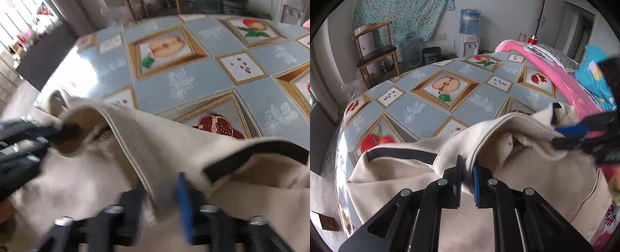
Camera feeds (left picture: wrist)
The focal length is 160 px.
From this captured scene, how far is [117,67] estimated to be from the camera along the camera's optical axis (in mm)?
291

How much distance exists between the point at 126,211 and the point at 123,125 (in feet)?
0.232

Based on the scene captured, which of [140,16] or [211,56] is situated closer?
[211,56]

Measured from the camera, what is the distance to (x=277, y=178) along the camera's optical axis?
11.7 centimetres

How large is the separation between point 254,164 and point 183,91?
0.459 feet

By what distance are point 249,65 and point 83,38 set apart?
0.465m

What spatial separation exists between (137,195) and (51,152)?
19.4cm

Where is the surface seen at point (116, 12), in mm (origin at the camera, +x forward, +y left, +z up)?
(1124, 338, 983)

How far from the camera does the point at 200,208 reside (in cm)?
7.5

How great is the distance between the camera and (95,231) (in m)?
0.059

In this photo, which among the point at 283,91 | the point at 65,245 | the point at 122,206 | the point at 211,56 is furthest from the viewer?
the point at 211,56

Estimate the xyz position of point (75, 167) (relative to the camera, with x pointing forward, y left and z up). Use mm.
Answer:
(196, 108, -54)

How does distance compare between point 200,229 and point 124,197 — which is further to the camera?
point 124,197

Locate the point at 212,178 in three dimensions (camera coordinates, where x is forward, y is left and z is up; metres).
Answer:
(0.125, -0.048, -0.044)

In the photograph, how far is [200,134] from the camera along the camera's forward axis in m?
0.153

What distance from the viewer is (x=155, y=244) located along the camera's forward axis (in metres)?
0.128

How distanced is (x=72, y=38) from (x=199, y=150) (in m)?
1.465

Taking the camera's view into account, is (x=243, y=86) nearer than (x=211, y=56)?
Yes

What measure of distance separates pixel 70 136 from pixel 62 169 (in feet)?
0.240

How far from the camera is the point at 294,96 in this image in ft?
0.545

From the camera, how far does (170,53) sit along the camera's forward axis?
0.272 m

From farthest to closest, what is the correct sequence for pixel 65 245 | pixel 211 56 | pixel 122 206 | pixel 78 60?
1. pixel 78 60
2. pixel 211 56
3. pixel 122 206
4. pixel 65 245

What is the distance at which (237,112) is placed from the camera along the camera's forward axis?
188 millimetres
